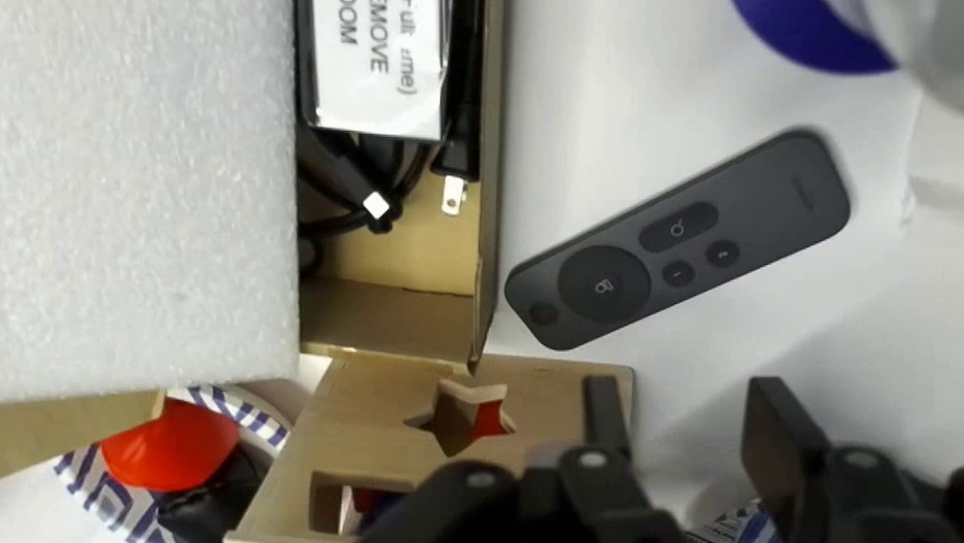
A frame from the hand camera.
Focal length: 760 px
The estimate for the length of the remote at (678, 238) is 14.1 centimetres.
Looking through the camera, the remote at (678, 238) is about 30.2 centimetres away.
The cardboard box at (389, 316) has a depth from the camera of 32.3 centimetres.
